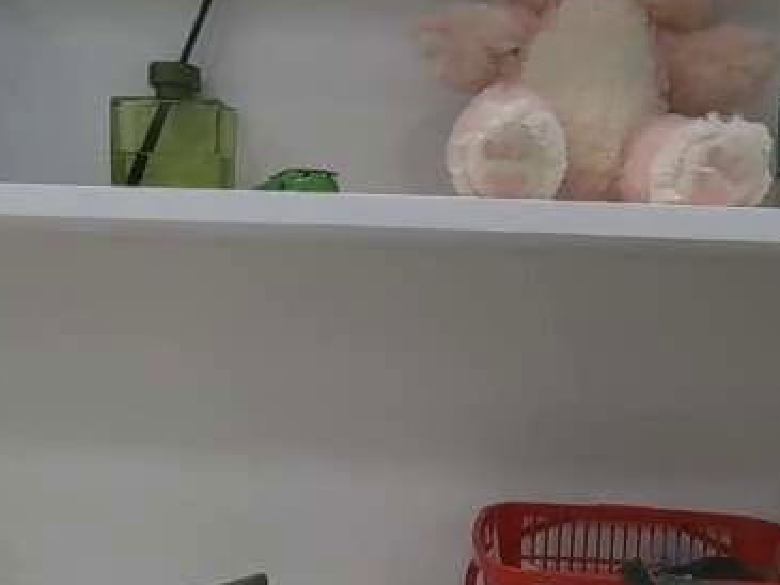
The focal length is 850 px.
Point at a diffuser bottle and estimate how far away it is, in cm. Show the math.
Position in the image: (174, 139)
Edge pixels: (112, 124), (236, 124)
Size in the image = 236 - 112 = 124 px
Physical size ≈ 9.7 cm
Depth = focal length · physical size / size in the image = 850 · 9.7 / 124 = 66.5 cm
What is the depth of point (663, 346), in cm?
69.9
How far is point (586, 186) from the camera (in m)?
0.559
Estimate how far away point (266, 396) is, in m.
0.729
